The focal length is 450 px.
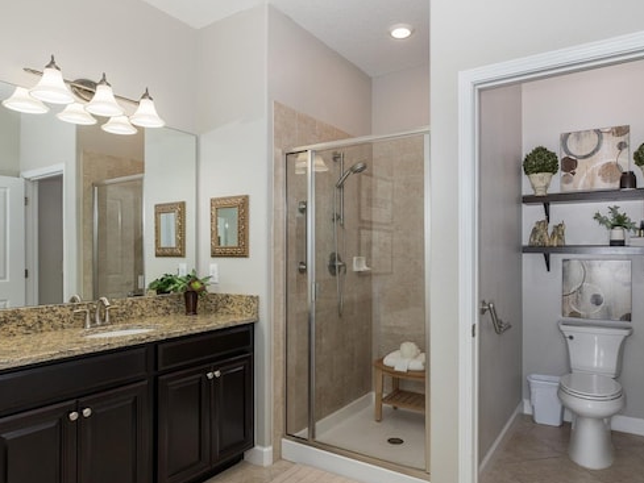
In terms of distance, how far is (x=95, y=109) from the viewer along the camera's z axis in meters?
2.38

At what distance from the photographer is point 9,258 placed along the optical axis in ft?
7.18

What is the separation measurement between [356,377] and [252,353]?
68cm

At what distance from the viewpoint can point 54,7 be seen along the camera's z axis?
2.36 m

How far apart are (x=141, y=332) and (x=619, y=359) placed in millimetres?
3062

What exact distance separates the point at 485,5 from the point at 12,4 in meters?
2.21

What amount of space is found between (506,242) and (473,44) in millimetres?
1484

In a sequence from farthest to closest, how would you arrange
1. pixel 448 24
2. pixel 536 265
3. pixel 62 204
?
pixel 536 265 → pixel 62 204 → pixel 448 24

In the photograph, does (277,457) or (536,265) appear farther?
(536,265)

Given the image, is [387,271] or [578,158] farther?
[578,158]

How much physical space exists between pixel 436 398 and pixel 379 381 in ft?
2.34

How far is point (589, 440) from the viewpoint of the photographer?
261cm

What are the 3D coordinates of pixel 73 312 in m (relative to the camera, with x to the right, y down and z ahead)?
(-1.31, 0.38, 2.40)

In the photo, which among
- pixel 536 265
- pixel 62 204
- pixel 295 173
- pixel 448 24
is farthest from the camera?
pixel 536 265

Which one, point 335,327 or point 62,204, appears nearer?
point 62,204

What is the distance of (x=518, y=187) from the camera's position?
3306mm

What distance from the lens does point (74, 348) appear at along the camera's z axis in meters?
1.86

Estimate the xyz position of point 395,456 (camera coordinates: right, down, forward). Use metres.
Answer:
(0.41, 1.20, 2.47)

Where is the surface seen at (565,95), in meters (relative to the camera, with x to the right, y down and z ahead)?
(1.83, -1.09, 3.30)

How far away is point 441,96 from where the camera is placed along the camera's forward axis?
2.05 m

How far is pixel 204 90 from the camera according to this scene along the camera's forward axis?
3056mm

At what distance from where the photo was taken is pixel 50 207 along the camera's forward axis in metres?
2.35

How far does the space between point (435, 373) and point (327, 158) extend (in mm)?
1437
